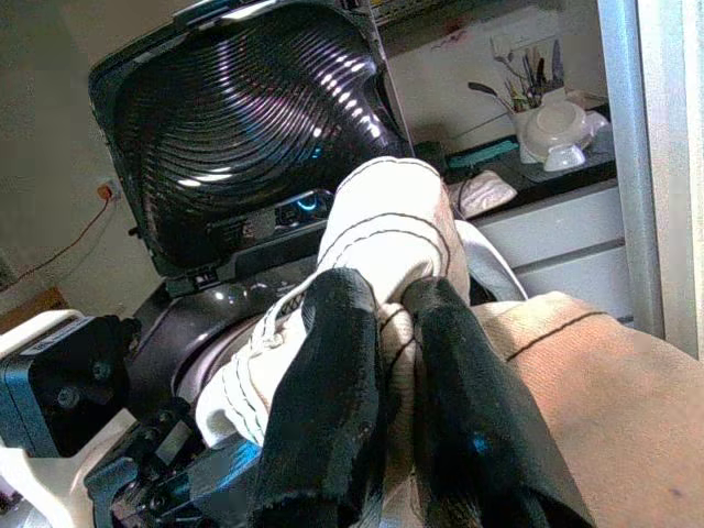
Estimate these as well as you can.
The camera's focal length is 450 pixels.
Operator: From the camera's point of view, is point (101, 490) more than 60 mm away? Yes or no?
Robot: Yes
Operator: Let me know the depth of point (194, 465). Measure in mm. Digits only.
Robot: 145
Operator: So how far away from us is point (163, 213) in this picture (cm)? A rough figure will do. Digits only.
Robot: 75
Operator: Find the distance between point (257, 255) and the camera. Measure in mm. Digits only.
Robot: 794
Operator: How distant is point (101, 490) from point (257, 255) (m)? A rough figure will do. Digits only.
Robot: 0.65
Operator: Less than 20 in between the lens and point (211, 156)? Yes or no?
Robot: No
